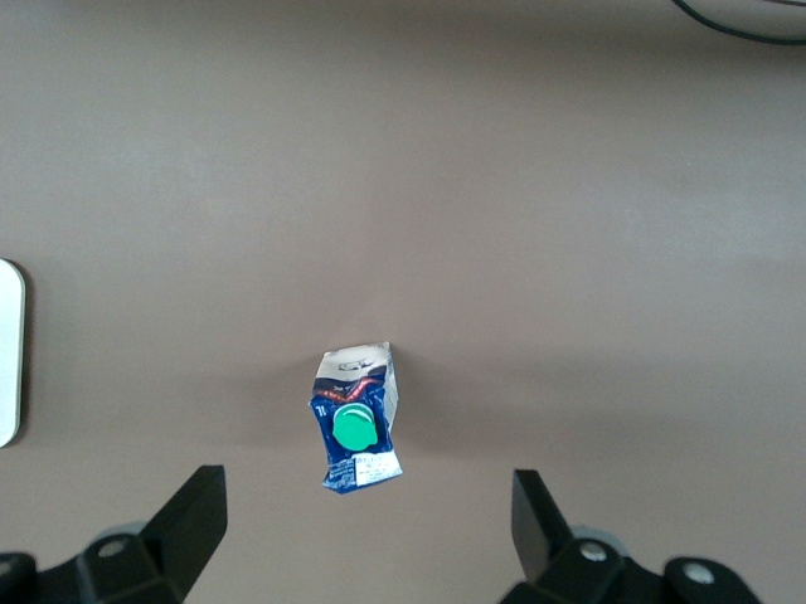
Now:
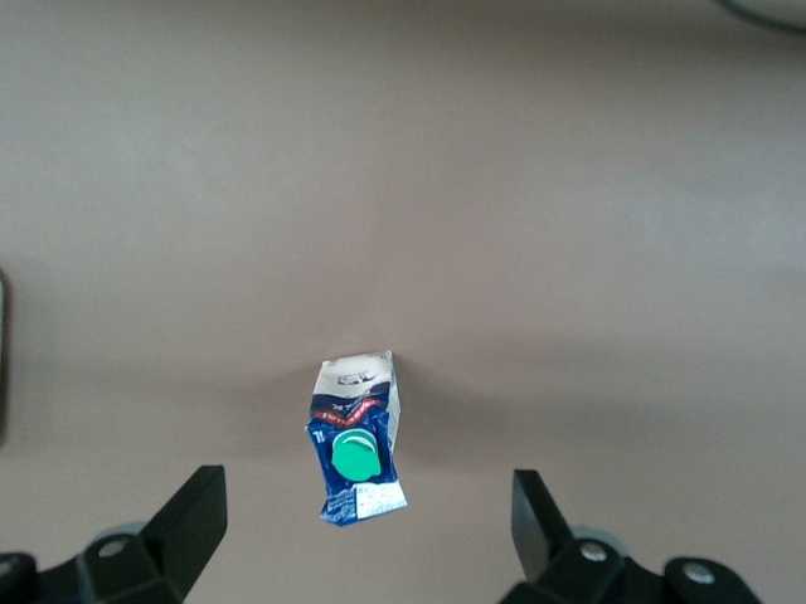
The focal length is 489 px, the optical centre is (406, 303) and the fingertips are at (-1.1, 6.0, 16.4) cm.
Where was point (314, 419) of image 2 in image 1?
[316, 396]
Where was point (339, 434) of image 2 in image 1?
[339, 408]
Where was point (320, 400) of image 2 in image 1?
[322, 383]
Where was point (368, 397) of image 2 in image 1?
[366, 377]
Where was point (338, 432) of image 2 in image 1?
[338, 406]
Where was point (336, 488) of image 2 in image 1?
[337, 458]
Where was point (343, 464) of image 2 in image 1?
[343, 435]
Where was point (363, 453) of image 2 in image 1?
[361, 423]
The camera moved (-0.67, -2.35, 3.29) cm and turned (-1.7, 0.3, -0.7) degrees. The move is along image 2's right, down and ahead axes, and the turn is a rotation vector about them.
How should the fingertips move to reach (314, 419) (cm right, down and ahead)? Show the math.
Same point in image 1: (316, 396)
Lens distortion: small
Corrected for the turn = (316, 396) rotated by (1.7, -0.3, 0.7) degrees = (313, 380)
Shift in y = 380 − 419 = -39 px
Pixels from centre = 380 − 303 = 77 px
Depth = (focal length × move down − pixels from centre × move ahead) / shift = (489 × (-2.35) − 77 × 3.29) / (-39) = (-1149.15 − 253.33) / (-39) = -1402.48 / (-39) = 36.0 cm
Right of the camera = (x − centre x) × depth / focal length = (314 − 406) × 36.0 / 489 = -6.8 cm
Down from the camera = (y − centre y) × depth / focal length = (419 − 303) × 36.0 / 489 = 8.5 cm
From the fingertips = (right, down, depth) − fingertips = (-6.8, 8.5, 36.0) − (-1.1, 6.0, 16.4) = (-5.7, 2.5, 19.6) cm
Between the fingers? no
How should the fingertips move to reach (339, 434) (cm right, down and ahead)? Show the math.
Same point in image 1: (339, 408)
Lens distortion: small
Corrected for the turn = (339, 408) rotated by (1.7, -0.3, 0.7) degrees = (336, 392)
Shift in y = 392 − 434 = -42 px
Pixels from centre = 392 − 303 = 89 px
Depth = (focal length × move down − pixels from centre × move ahead) / shift = (489 × (-2.35) − 89 × 3.29) / (-42) = (-1149.15 − 292.81) / (-42) = -1441.96 / (-42) = 34.3 cm
Right of the camera = (x − centre x) × depth / focal length = (339 − 406) × 34.3 / 489 = -4.7 cm
Down from the camera = (y − centre y) × depth / focal length = (434 − 303) × 34.3 / 489 = 9.2 cm
From the fingertips = (right, down, depth) − fingertips = (-4.7, 9.2, 34.3) − (-1.1, 6.0, 16.4) = (-3.6, 3.2, 17.9) cm
Between the fingers? no
